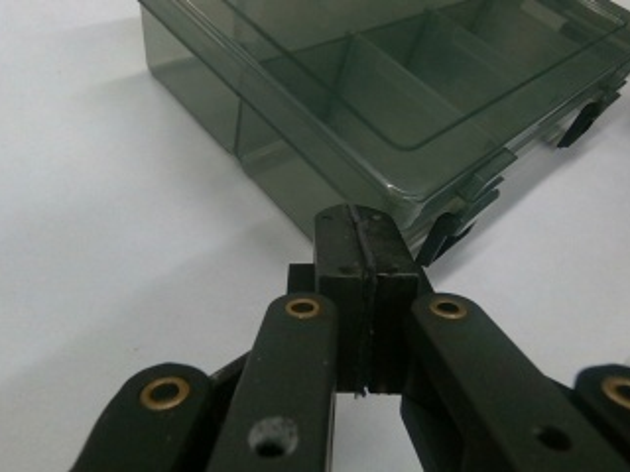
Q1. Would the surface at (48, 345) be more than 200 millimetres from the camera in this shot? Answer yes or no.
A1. no

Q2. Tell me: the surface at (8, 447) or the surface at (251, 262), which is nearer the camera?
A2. the surface at (8, 447)

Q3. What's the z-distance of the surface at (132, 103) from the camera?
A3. about 165 millimetres

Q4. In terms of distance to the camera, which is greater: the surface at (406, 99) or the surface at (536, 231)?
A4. the surface at (536, 231)

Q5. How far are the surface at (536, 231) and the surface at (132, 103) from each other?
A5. about 169 millimetres

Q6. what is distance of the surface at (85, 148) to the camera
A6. about 147 millimetres

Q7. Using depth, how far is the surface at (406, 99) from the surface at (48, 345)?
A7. about 128 millimetres

